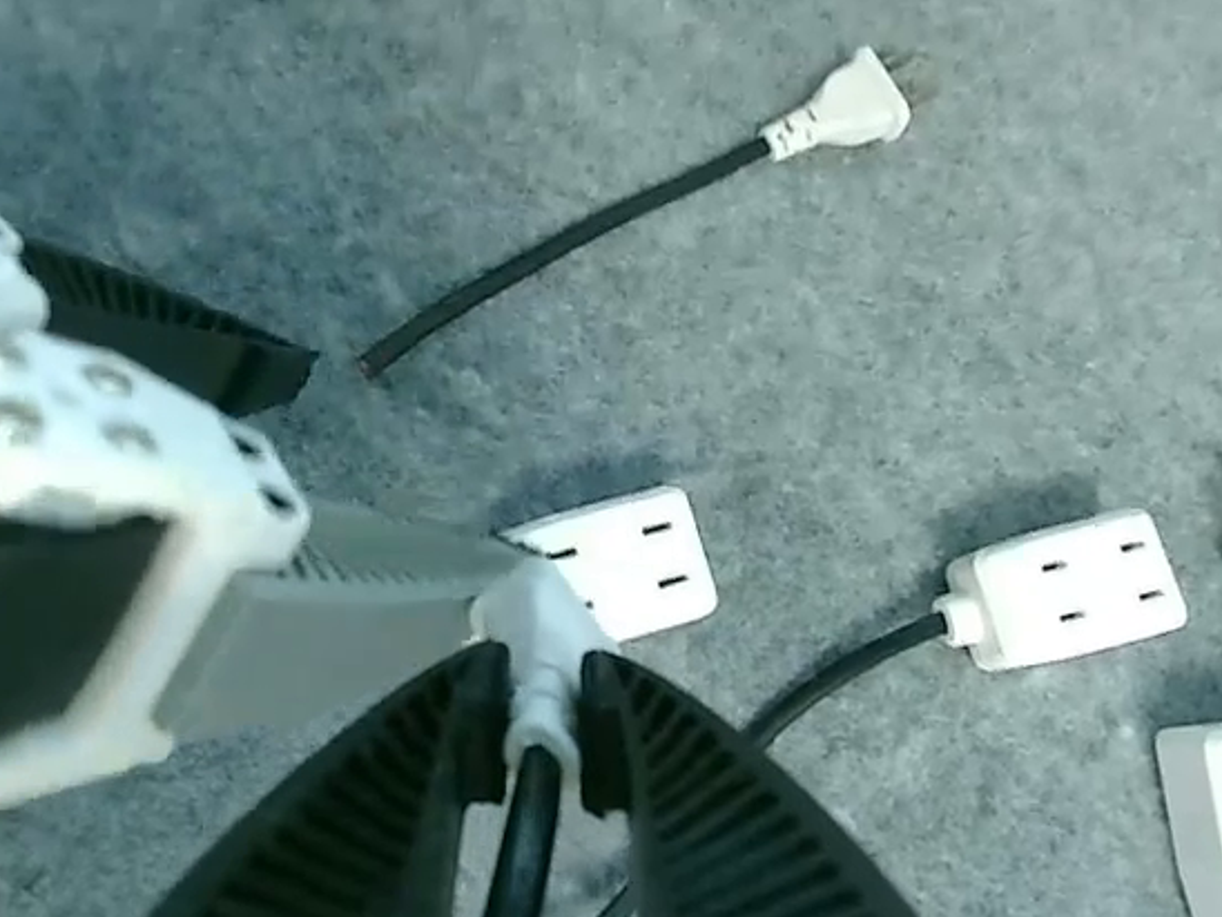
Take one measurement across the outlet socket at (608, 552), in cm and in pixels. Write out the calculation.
Physical size: about 3.1 cm
Opposite edges: (594, 504), (634, 639)
Size in pixels = sqrt((634 - 594)^2 + (639 - 504)^2) = 141 px
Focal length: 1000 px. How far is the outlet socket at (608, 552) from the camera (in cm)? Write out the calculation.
Depth = focal length * physical size / size in pixels = 1000 * 3.1 / 141 = 22.0 cm
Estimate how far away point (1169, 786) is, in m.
0.24
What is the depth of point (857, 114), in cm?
26.7
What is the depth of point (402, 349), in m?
0.24
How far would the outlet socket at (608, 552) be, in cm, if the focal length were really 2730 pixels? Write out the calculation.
Depth = focal length * physical size / size in pixels = 2730 * 3.1 / 141 = 60.0 cm
